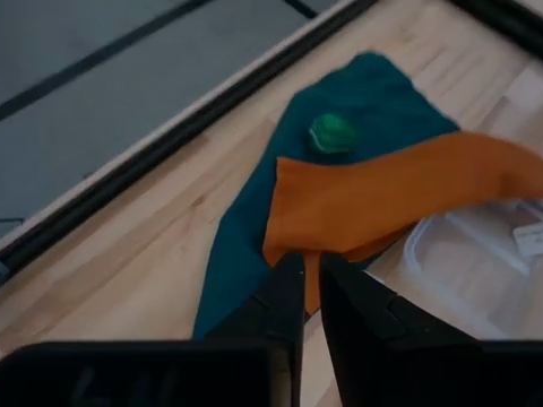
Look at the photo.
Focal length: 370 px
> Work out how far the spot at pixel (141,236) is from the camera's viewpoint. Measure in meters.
0.389
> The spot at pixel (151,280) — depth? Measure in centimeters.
37.0
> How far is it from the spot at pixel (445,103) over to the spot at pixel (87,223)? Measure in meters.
0.492
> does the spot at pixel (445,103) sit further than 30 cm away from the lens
Yes
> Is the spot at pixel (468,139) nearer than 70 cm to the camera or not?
Yes
